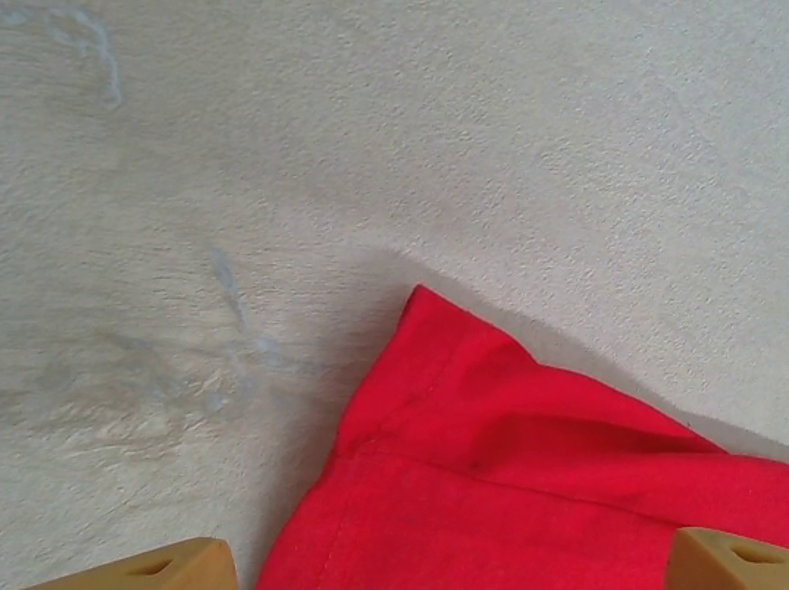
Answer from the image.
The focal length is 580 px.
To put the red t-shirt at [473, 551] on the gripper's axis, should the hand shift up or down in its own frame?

It's down.

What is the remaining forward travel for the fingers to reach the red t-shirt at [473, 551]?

About 4.2 cm, forward only.

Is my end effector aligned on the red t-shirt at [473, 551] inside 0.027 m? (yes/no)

no

